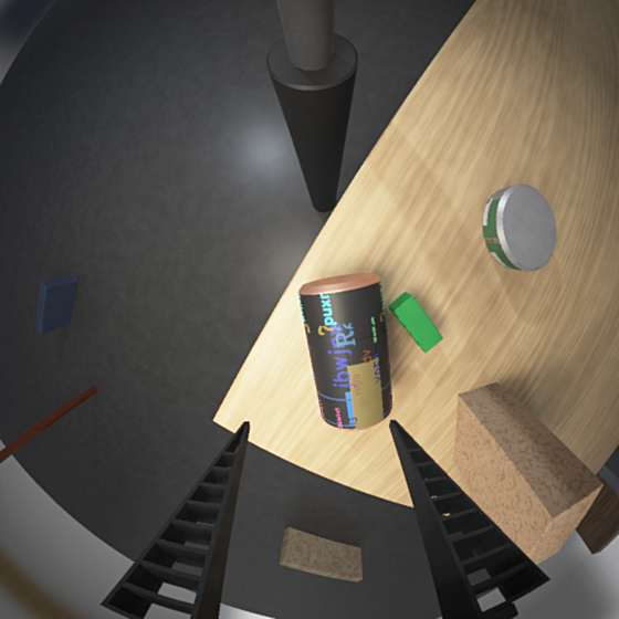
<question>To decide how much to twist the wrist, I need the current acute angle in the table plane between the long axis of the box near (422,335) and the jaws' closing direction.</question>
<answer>48°</answer>
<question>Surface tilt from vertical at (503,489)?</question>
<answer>0°</answer>
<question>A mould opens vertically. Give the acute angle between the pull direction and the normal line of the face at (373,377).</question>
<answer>27°</answer>
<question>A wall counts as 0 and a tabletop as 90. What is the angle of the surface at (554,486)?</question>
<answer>0°</answer>
